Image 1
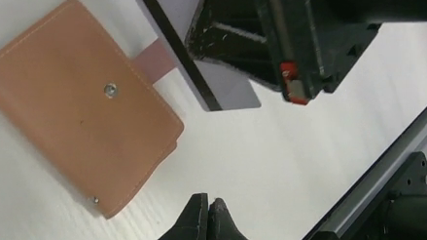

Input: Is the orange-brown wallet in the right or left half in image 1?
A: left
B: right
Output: A
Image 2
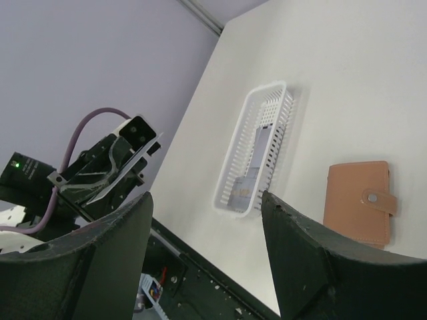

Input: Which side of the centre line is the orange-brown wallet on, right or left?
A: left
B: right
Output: B
